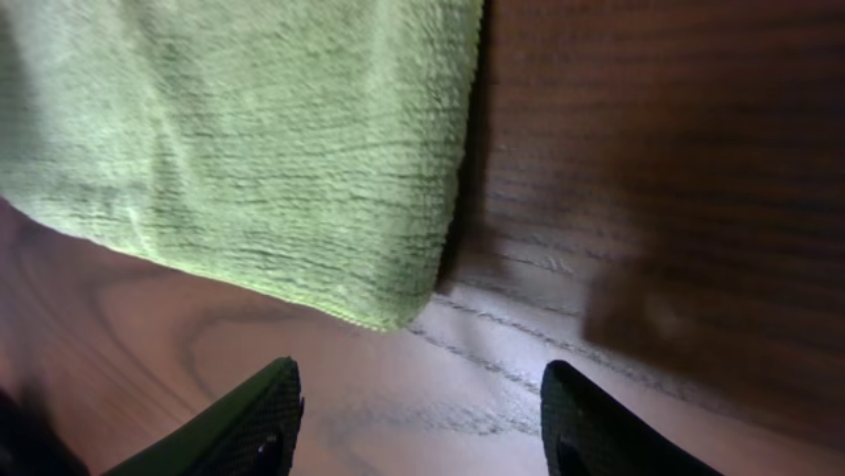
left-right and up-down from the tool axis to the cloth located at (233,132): Left by 6.6 cm, then up by 4.2 cm
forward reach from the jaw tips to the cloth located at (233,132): 7.9 cm
